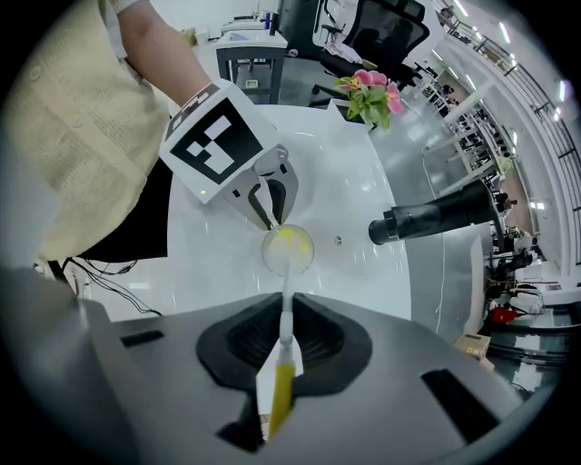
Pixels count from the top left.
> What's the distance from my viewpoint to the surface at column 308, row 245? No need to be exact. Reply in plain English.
The surface at column 308, row 245 sits 18 cm from the camera.
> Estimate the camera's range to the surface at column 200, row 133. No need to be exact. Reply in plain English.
The depth of the surface at column 200, row 133 is 7 cm.
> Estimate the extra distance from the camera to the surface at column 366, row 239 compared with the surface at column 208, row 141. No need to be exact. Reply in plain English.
How much farther the surface at column 366, row 239 is than the surface at column 208, row 141 from the camera: 15 cm.
